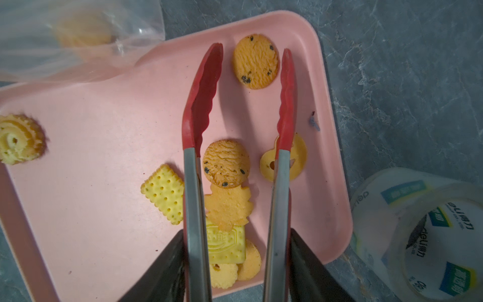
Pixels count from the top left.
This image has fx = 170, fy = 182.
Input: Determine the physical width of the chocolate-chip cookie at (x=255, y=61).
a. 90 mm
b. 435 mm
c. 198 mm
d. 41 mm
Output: d. 41 mm
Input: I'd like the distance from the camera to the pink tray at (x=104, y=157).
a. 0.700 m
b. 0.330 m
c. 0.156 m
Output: c. 0.156 m
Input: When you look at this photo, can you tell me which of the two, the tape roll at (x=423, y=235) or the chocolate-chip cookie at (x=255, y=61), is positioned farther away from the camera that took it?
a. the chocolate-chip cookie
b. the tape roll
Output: b. the tape roll
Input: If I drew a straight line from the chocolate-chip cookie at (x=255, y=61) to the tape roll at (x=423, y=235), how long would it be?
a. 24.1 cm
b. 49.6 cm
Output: a. 24.1 cm
